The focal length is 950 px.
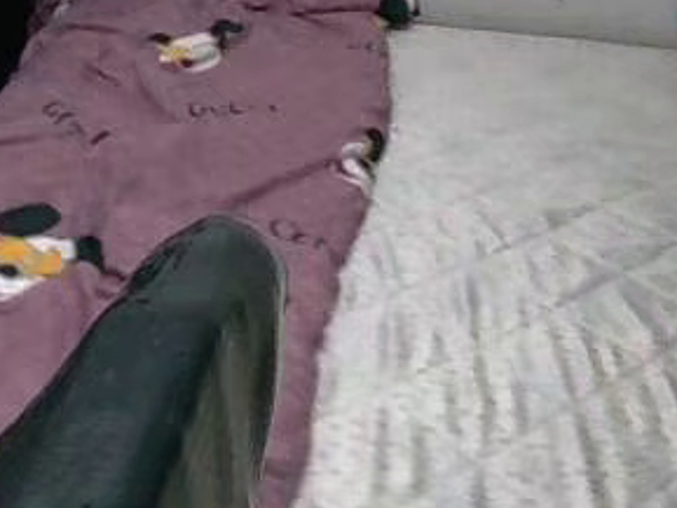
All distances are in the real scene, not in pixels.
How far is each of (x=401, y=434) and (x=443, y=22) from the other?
90.9cm

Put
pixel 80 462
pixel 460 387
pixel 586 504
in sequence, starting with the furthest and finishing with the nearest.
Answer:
pixel 460 387
pixel 586 504
pixel 80 462

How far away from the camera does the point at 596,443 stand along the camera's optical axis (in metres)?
0.654

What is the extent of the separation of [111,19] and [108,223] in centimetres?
48.2

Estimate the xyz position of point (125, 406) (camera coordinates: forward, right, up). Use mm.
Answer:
(66, -14, -10)

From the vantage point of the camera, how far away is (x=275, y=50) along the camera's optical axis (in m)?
1.160

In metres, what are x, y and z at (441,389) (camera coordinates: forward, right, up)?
(0.699, 0.077, -0.100)

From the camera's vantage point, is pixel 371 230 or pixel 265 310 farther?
pixel 371 230

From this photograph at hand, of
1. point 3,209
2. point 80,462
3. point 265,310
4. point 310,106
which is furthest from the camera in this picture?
point 310,106

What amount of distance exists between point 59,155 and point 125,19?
1.064ft

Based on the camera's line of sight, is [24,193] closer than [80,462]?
No

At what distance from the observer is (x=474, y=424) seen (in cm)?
66.8

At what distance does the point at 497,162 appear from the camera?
3.336 feet

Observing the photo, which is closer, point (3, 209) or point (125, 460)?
point (125, 460)

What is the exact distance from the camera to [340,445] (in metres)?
0.648

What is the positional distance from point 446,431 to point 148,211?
331 mm

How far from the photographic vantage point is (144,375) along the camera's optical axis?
0.227 feet

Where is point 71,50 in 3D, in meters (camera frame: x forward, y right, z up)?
(1.131, -0.306, 0.237)

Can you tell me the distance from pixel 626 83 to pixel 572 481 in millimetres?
772

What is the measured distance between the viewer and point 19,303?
750 mm

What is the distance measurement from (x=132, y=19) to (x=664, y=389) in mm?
811

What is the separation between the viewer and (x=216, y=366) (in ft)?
0.240

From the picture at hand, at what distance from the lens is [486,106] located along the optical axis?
3.770 feet
